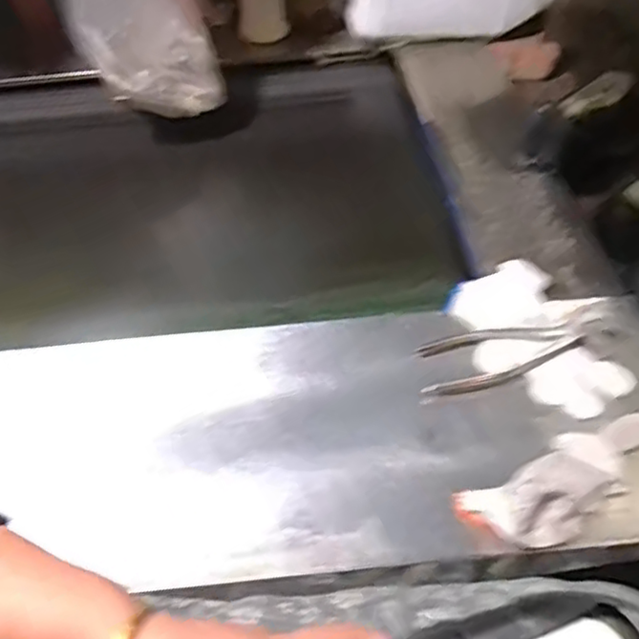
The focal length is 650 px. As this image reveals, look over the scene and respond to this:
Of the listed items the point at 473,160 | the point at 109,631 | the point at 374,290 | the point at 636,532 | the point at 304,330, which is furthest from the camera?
the point at 473,160

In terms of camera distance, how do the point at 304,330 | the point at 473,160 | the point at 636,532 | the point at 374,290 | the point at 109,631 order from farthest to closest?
1. the point at 473,160
2. the point at 374,290
3. the point at 304,330
4. the point at 636,532
5. the point at 109,631

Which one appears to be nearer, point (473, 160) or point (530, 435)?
point (530, 435)

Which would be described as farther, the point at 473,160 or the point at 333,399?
the point at 473,160

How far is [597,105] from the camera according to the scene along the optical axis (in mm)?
747

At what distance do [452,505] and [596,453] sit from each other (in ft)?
0.416

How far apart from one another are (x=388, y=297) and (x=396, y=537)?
24.4cm

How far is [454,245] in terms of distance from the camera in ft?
2.387

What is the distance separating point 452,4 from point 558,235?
405 mm

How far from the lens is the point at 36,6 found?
0.965 metres

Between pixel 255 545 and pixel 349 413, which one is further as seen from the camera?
pixel 349 413

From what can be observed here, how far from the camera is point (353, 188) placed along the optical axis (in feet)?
2.794

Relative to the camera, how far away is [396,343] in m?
0.614

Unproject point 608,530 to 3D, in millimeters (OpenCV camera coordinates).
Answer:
(218, 157, 526)

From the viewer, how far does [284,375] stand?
1.972 ft

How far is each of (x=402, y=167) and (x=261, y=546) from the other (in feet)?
1.685

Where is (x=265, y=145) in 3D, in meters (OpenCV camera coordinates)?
(-0.076, -0.242, 0.882)

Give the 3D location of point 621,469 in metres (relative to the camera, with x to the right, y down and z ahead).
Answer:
(0.239, 0.117, 0.549)

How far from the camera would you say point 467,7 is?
2.958 feet

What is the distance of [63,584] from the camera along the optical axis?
0.350 m

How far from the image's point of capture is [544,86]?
978 mm

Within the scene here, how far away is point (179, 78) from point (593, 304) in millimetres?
525

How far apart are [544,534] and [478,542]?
0.160 ft
